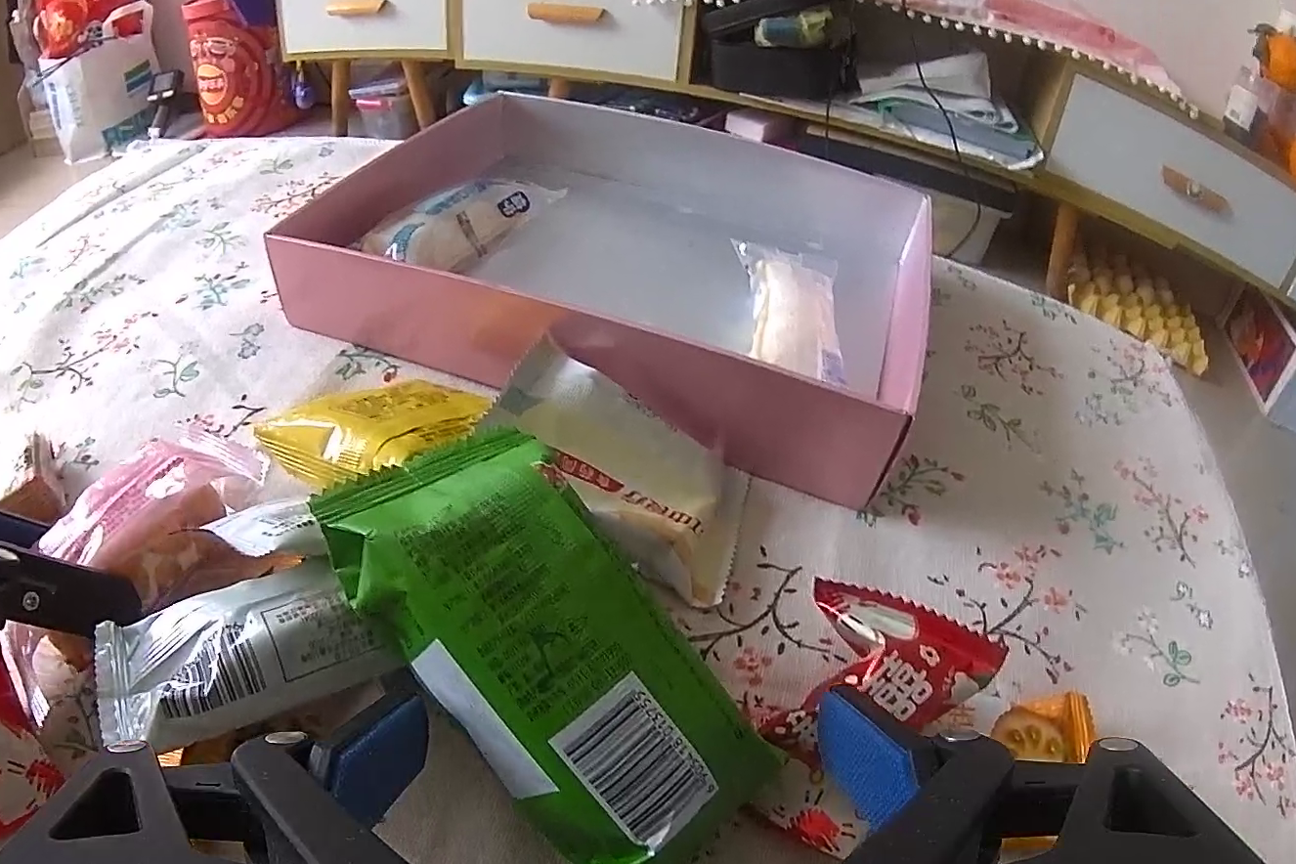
Along the camera's axes, how far is it from the pink box at <627, 356> to the green packet at <530, 630> in each of left/right, up/down and forward/back? 0.018 m left / 0.073 m down / 0.093 m back
With the gripper fingers opening to 0.09 m, is the green packet narrow enough to fit between them? yes
